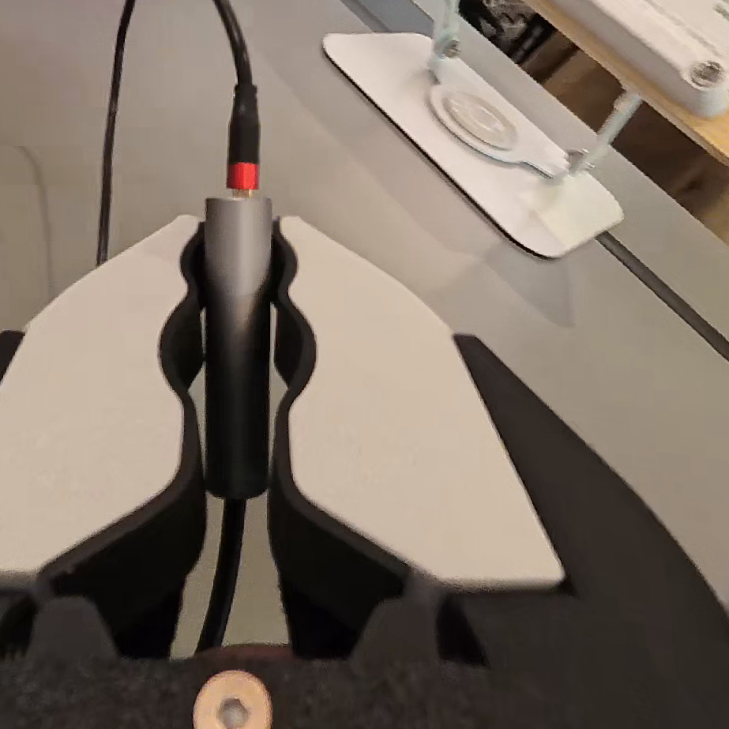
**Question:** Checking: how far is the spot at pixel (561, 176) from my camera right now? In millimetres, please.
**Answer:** 485 mm.

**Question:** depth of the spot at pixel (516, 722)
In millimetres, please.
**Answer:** 57 mm.

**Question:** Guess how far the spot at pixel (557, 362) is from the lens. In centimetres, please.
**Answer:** 35.7 cm.

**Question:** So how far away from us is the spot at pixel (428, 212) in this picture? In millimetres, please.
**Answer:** 378 mm.

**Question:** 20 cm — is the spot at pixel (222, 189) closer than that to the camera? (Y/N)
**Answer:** N.

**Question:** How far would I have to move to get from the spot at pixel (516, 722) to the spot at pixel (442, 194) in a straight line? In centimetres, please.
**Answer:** 37.0 cm.

